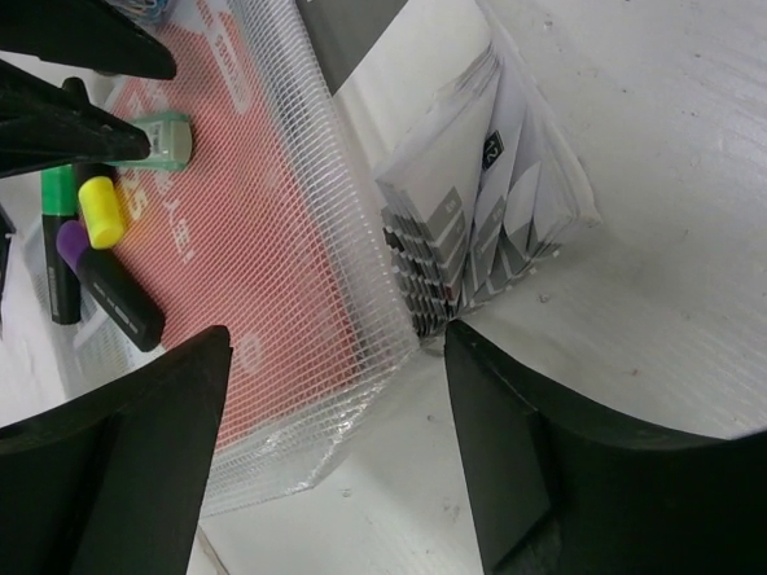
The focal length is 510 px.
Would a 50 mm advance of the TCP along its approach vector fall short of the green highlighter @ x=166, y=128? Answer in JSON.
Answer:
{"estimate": true}
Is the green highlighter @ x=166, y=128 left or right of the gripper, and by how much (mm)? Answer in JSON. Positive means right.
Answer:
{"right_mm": -81}
